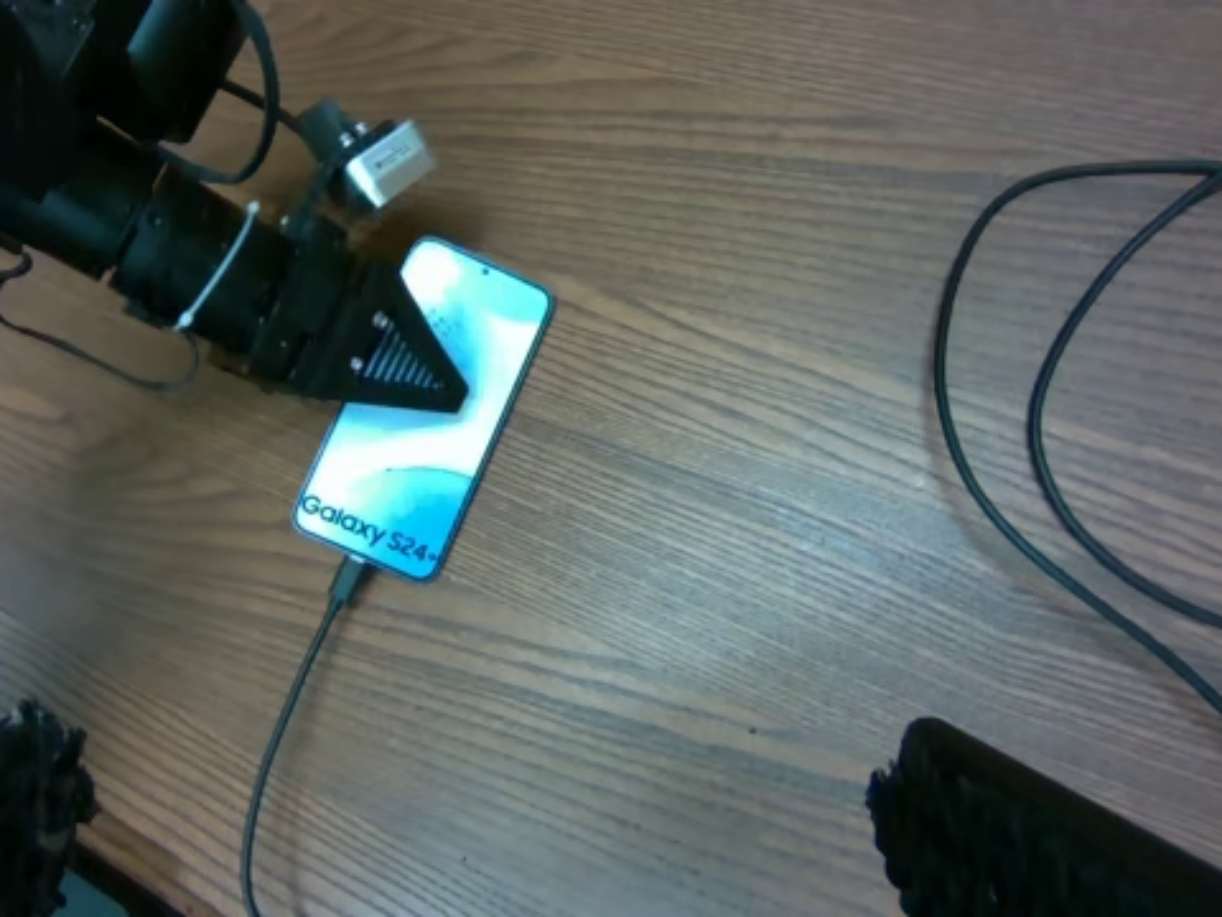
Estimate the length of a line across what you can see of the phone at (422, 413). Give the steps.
Actual size ≈ 16.1 cm
Opposite edges: (359, 555), (490, 265)
Size in pixels = √((490 - 359)² + (555 - 265)²) = 318 px
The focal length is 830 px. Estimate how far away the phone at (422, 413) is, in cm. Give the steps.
Depth = focal length · actual size / size in pixels = 830 · 16.1 / 318 = 42.0 cm
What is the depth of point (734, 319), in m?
0.393
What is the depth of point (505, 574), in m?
0.398
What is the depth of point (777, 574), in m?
0.365
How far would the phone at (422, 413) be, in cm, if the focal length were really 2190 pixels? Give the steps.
Depth = focal length · actual size / size in pixels = 2190 · 16.1 / 318 = 110.9 cm
